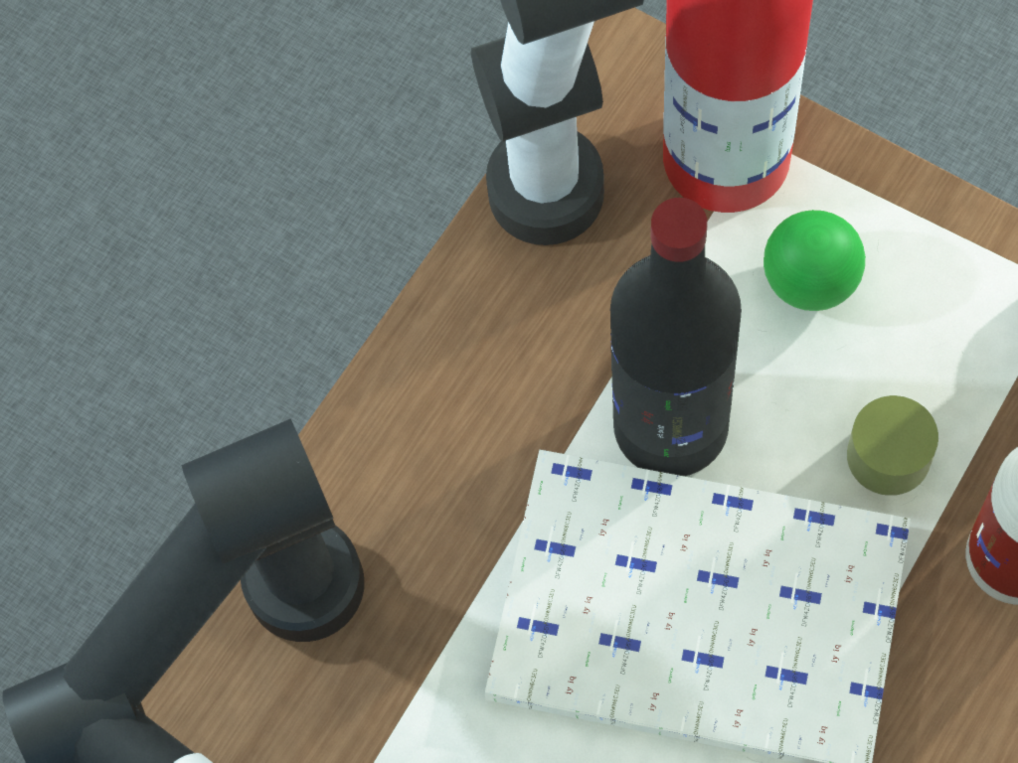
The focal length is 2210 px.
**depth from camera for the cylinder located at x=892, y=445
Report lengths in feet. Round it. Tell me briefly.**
5 feet or so.

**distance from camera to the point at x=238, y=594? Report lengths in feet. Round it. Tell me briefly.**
About 5 feet from the camera.

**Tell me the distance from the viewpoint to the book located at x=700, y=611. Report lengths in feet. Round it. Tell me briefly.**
About 5 feet.

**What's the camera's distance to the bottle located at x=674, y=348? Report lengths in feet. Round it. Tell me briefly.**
Estimated at 4 feet.

